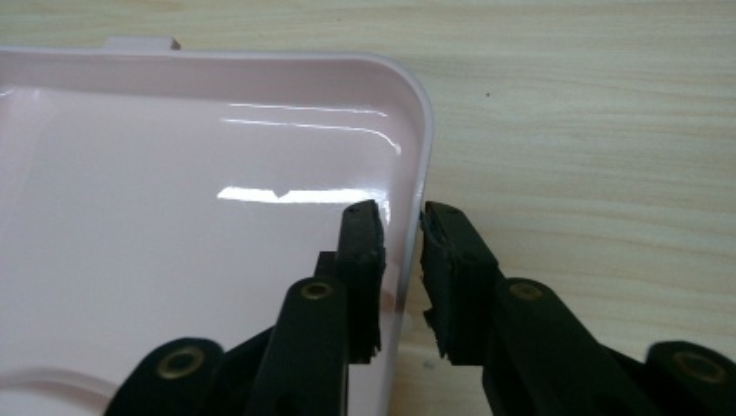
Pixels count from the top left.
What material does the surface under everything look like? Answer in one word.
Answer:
Wood
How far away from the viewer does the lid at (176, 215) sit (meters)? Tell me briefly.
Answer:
It's about 0.182 m away.
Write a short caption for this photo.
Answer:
Gripper closing on a shallow tray's edge
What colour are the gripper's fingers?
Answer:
Black
